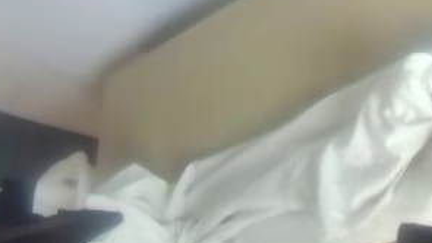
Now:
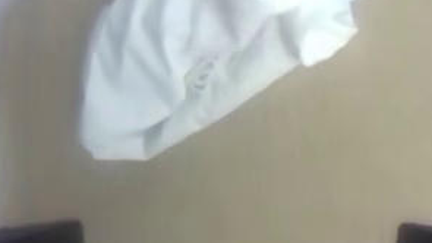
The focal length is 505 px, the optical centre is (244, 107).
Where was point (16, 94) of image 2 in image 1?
[126, 152]
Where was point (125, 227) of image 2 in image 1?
out of view
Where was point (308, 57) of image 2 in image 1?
out of view
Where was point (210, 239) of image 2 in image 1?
out of view
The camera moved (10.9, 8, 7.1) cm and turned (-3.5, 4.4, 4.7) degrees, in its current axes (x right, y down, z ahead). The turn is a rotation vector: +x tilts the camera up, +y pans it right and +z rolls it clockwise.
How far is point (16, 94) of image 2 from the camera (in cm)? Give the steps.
Same point in image 1: (126, 152)
Lens distortion: too large to triangulate
Estimated depth ≈ 76.9 cm
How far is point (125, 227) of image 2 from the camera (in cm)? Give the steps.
Same point in image 1: out of view, so can't triangulate
Estimated depth ≈ 45.9 cm
